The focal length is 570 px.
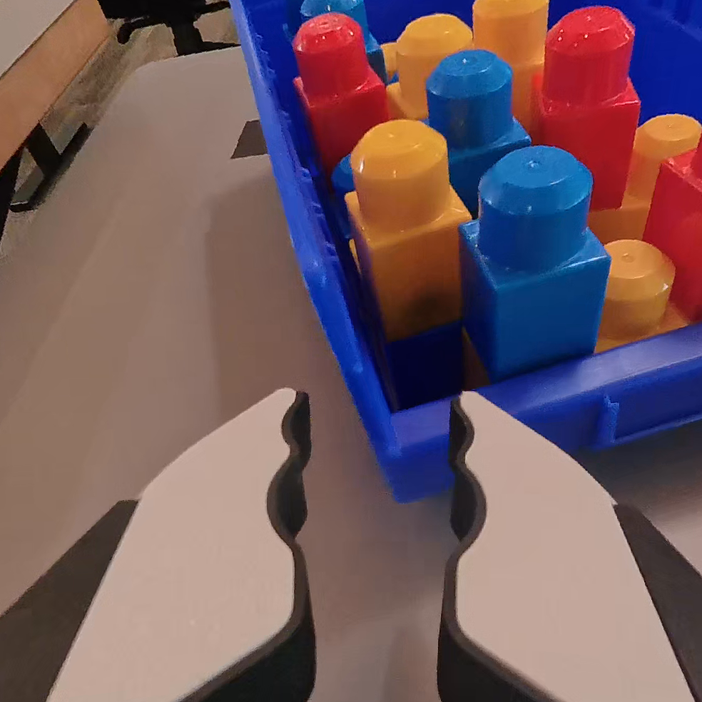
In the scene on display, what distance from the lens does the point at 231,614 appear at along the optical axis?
2.73 inches

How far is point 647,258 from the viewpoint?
6.78 inches

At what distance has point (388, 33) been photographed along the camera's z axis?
338 millimetres

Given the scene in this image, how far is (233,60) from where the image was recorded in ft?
1.741

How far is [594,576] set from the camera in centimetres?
7.4

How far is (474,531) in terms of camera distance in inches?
3.27

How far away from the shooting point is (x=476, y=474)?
9.6 cm

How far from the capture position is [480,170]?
19.1cm

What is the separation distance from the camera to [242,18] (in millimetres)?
247

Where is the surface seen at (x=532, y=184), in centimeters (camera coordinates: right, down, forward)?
(4.2, -3.6, 13.7)

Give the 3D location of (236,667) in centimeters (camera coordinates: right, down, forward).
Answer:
(-1.3, 3.7, 6.2)

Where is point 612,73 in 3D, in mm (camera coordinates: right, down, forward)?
(84, -85, 194)
